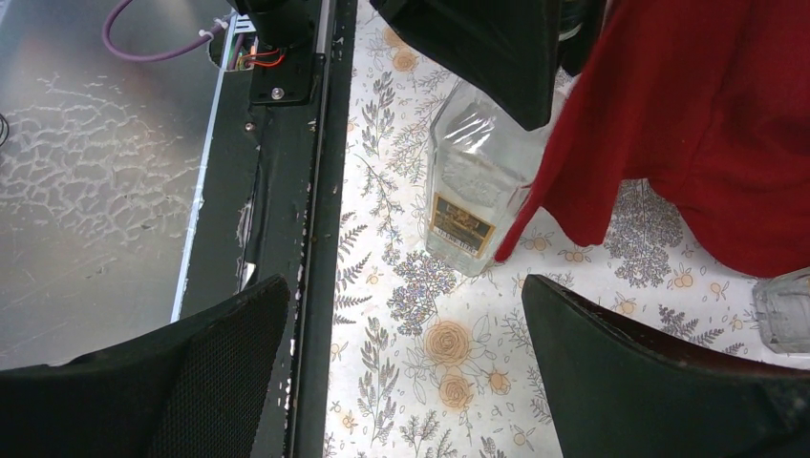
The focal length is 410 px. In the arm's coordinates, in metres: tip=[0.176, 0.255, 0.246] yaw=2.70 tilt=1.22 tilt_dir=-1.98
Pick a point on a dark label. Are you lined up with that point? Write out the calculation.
Dark label: pixel (460, 225)
Where the gripper would land if lowered vertically: (435, 342)
Error right in the image ~ 0.024 m
Error up in the image ~ 0.069 m
Image right, in the arm's axes = (cos(yaw), sin(yaw)) = (cos(2.70), sin(2.70)) = (-0.904, 0.427)
Image up, in the arm's axes = (-sin(yaw), cos(yaw)) = (-0.427, -0.904)
Move = error right * image right + error up * image up = 0.024 * (-0.904, 0.427) + 0.069 * (-0.427, -0.904) = (-0.051, -0.052) m
New position = tip + move = (0.176, 0.255) + (-0.051, -0.052) = (0.125, 0.203) m
Length of the move = sqrt((-0.051)**2 + (-0.052)**2) = 0.073 m
Lined up (within 0.02 m)? 0.073 >= 0.02, so no
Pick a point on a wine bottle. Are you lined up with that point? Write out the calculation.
Wine bottle: pixel (479, 171)
Where the gripper would land if lowered vertically: (435, 342)
Error right in the image ~ 0.033 m
Error up in the image ~ 0.079 m
Image right, in the arm's axes = (cos(yaw), sin(yaw)) = (cos(2.70), sin(2.70)) = (-0.904, 0.427)
Image up, in the arm's axes = (-sin(yaw), cos(yaw)) = (-0.427, -0.904)
Move = error right * image right + error up * image up = 0.033 * (-0.904, 0.427) + 0.079 * (-0.427, -0.904) = (-0.064, -0.057) m
New position = tip + move = (0.176, 0.255) + (-0.064, -0.057) = (0.112, 0.198) m
Length of the move = sqrt((-0.064)**2 + (-0.057)**2) = 0.086 m
Lined up (within 0.02 m)? 0.086 >= 0.02, so no
